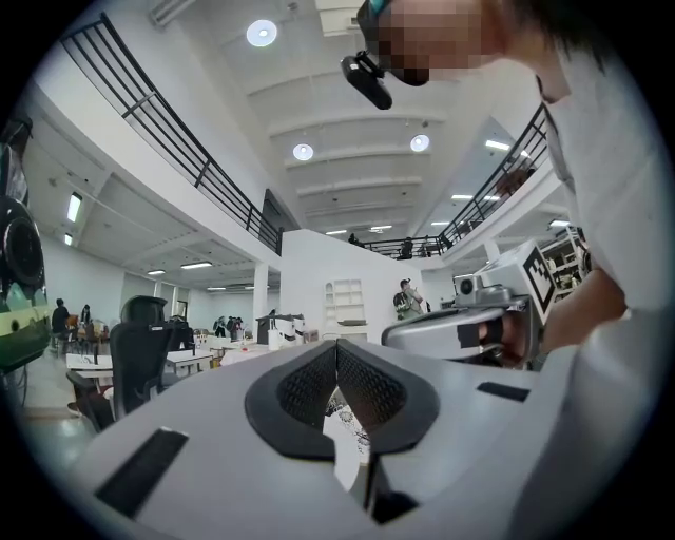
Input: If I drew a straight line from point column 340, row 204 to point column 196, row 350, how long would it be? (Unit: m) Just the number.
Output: 6.23
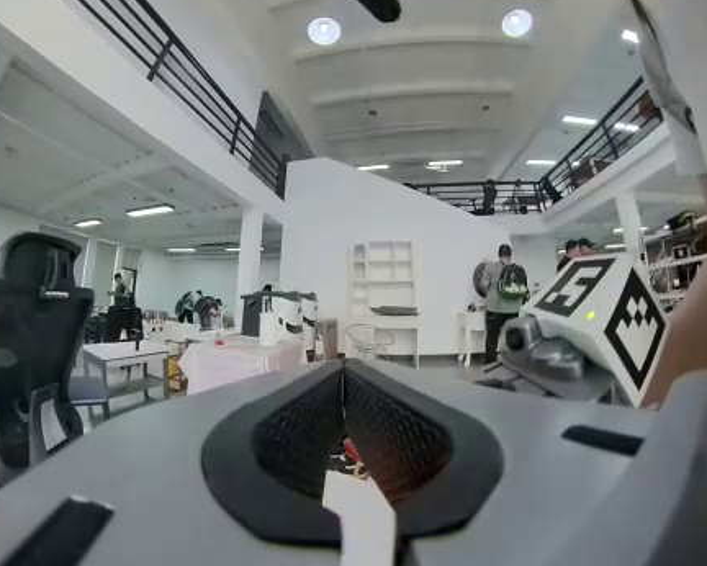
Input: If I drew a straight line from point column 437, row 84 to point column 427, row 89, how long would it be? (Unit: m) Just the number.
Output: 0.25
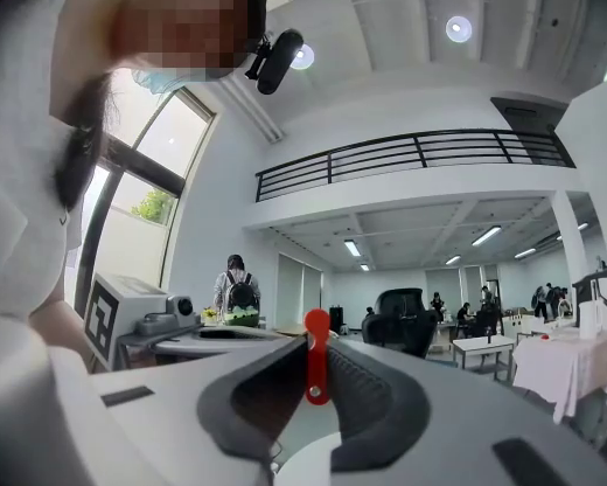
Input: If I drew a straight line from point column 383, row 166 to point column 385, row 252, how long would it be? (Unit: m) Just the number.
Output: 2.76
